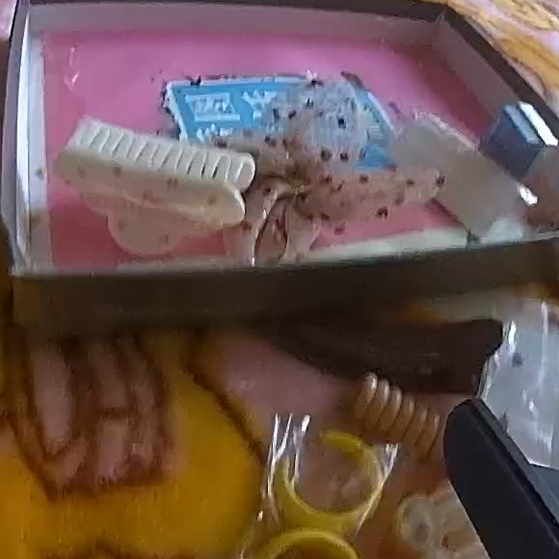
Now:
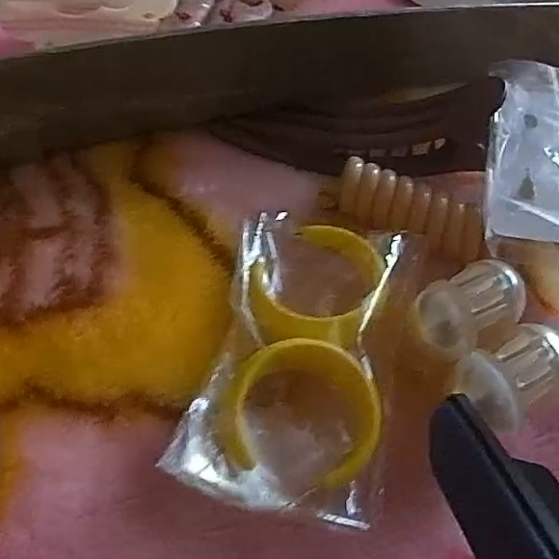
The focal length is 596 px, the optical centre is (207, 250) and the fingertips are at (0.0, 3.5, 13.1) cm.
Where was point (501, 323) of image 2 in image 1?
[462, 531]
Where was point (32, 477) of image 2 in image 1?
out of view
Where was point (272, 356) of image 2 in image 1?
[290, 542]
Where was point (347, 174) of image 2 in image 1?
[363, 389]
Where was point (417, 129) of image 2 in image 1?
[425, 351]
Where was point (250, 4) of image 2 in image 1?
[301, 215]
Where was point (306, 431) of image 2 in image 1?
out of view
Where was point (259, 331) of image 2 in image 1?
[280, 517]
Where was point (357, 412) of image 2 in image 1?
out of view
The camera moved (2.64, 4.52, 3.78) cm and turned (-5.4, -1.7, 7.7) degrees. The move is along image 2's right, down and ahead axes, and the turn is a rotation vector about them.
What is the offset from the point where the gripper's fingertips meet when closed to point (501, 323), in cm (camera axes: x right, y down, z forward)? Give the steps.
In image 1: (462, 531)
Lens distortion: too large to triangulate
Depth by eye ≈ 13.3 cm
Right of the camera ≈ 7.2 cm
Down from the camera ≈ 1.8 cm
From the fingertips = (right, down, depth) − fingertips = (7.2, 1.8, 13.3) − (0.0, 3.5, 13.1) = (7.2, -1.7, 0.2) cm
Between the fingers? no
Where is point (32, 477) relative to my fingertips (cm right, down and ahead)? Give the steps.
In image 1: out of view, so can't triangulate
Depth by eye ≈ 12.5 cm
Right of the camera ≈ -4.0 cm
Down from the camera ≈ 5.2 cm
From the fingertips = (right, down, depth) − fingertips = (-4.0, 5.2, 12.5) − (0.0, 3.5, 13.1) = (-4.0, 1.7, -0.6) cm
Between the fingers? maybe
